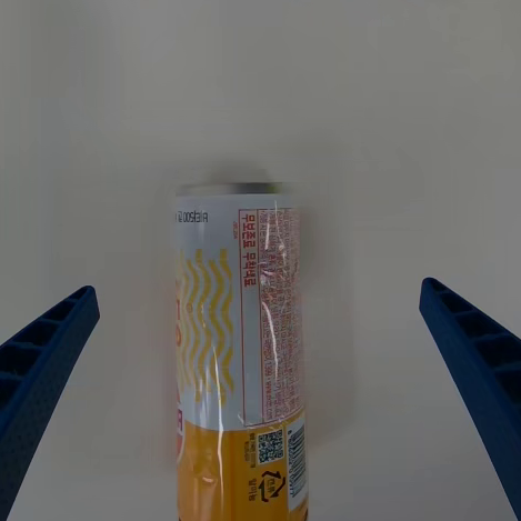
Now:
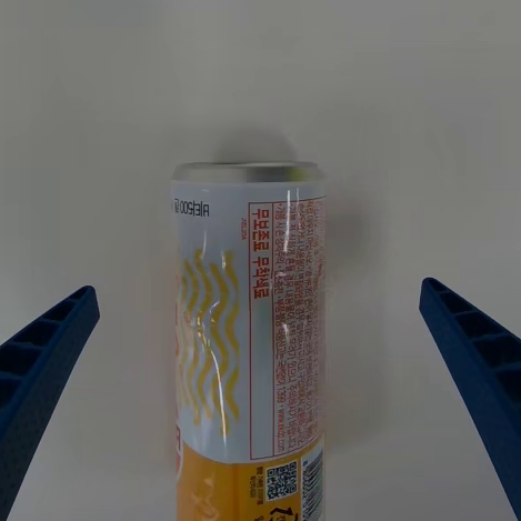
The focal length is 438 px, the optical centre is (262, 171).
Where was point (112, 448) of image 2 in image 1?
[114, 450]
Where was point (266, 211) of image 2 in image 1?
[252, 216]
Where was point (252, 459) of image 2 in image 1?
[246, 426]
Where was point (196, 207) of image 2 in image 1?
[196, 215]
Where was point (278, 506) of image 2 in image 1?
[268, 469]
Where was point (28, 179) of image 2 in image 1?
[46, 205]
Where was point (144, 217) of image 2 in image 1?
[146, 236]
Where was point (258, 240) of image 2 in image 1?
[246, 239]
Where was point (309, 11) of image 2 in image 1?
[279, 68]
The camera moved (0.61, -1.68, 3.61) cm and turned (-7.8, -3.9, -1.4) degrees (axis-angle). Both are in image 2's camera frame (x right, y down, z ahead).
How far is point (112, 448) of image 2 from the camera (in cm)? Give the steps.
In image 1: (114, 450)
Lens distortion: small
With the camera's turn undone = (114, 450) rotated by (7.8, 3.9, 1.4) degrees = (150, 365)
Shift in y = 365 - 448 = -83 px
Pixels from centre = 365 - 171 = 194 px
Depth = (focal length * move down - pixels from centre * move ahead) / shift = (438 * (-1.68) - 194 * 3.61) / (-83) = (-735.84 - 700.34) / (-83) = -1436.18 / (-83) = 17.3 cm
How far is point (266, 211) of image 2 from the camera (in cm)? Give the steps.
In image 1: (252, 216)
Lens distortion: small
With the camera's turn undone = (252, 216) rotated by (7.8, 3.9, 1.4) degrees = (281, 156)
Shift in y = 156 - 211 = -55 px
Pixels from centre = 156 - 171 = -15 px
Depth = (focal length * move down - pixels from centre * move ahead) / shift = (438 * (-1.68) - (-15) * 3.61) / (-55) = (-735.84 - (-54.15)) / (-55) = -681.69 / (-55) = 12.4 cm
